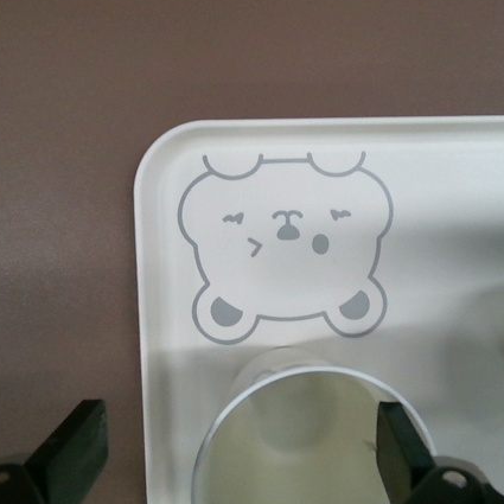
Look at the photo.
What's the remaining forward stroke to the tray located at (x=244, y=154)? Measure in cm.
6.5
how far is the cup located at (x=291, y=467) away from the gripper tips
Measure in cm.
6.8
